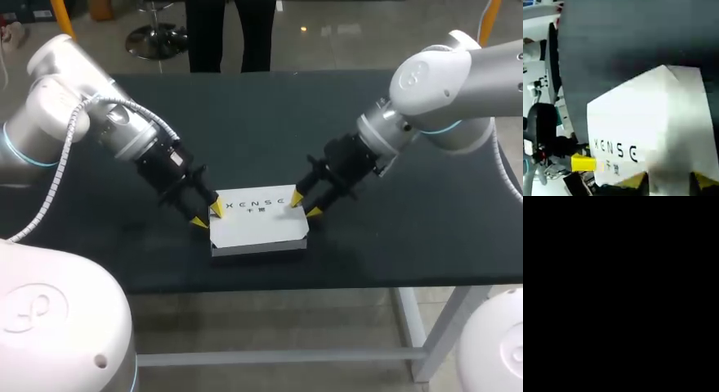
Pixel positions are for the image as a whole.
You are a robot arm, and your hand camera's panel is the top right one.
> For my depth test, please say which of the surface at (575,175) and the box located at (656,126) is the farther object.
It would be the surface at (575,175).
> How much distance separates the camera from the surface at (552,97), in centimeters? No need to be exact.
The surface at (552,97) sits about 153 cm away.
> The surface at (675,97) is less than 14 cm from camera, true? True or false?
True.
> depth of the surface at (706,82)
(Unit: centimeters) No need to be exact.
11 cm from the camera.
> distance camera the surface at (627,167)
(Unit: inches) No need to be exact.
Roughly 5 in from the viewpoint.
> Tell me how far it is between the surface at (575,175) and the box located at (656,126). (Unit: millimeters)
1998 mm or so.
